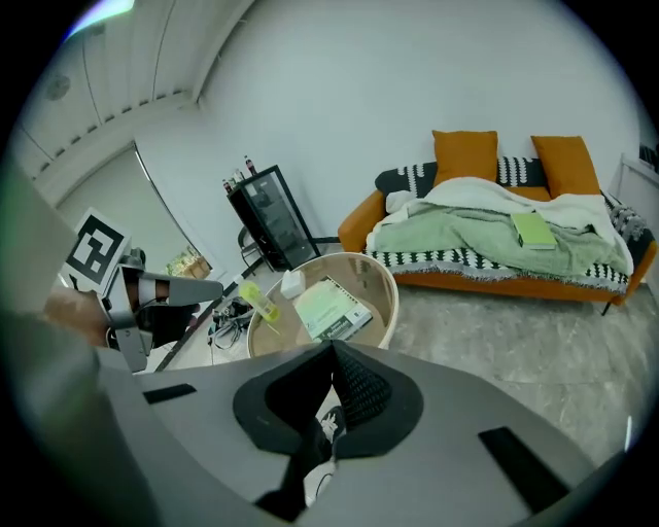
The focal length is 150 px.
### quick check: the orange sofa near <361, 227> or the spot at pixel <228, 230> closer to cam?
Going with the orange sofa near <361, 227>.

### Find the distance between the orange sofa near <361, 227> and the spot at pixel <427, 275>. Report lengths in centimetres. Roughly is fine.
Estimated: 44 cm.

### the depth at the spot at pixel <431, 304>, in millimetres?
I'd estimate 818 mm.

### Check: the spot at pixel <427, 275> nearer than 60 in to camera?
yes

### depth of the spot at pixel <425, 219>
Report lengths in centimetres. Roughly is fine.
Roughly 71 cm.

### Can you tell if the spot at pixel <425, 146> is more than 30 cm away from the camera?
yes

